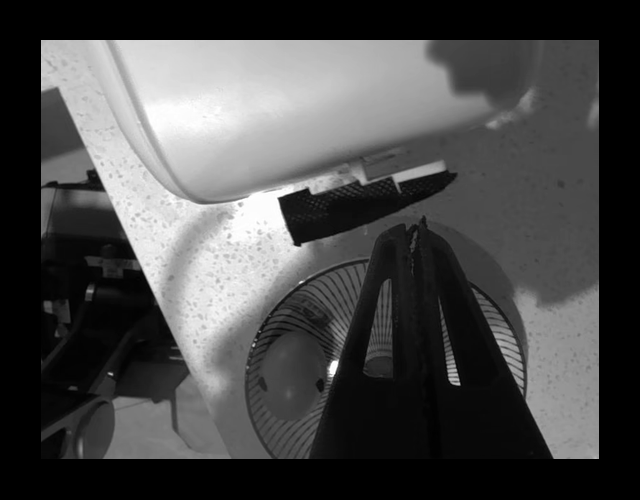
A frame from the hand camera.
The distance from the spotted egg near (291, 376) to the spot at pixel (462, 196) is 15.4cm.
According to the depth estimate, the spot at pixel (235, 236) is 30.9cm from the camera.
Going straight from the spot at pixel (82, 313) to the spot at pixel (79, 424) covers 30.8cm.
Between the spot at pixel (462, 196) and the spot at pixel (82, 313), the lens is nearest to the spot at pixel (462, 196).
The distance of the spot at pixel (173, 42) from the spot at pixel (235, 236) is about 18.9cm.
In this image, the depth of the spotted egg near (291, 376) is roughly 28.3cm.
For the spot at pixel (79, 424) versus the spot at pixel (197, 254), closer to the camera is the spot at pixel (197, 254).
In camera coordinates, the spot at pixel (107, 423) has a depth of 78.2cm.
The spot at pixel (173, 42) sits 12.7cm from the camera.
